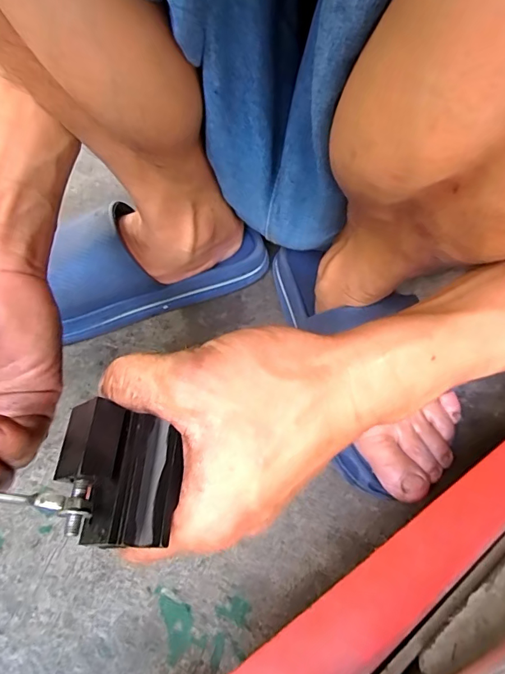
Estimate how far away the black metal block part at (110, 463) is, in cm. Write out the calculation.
Opposite edges: (104, 398), (104, 547)
Physical span: about 5.9 cm
Span in the image = 547 - 398 = 149 px
Focal length: about 430 px
Depth = focal length * physical span / span in the image = 430 * 5.9 / 149 = 17.0 cm
